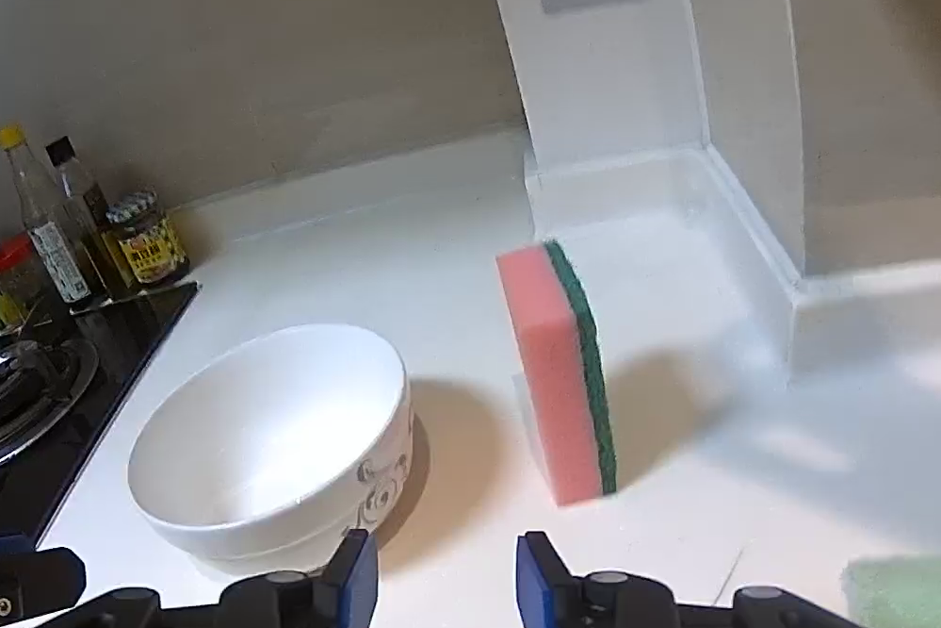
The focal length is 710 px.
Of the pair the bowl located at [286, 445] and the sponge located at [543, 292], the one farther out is the bowl.
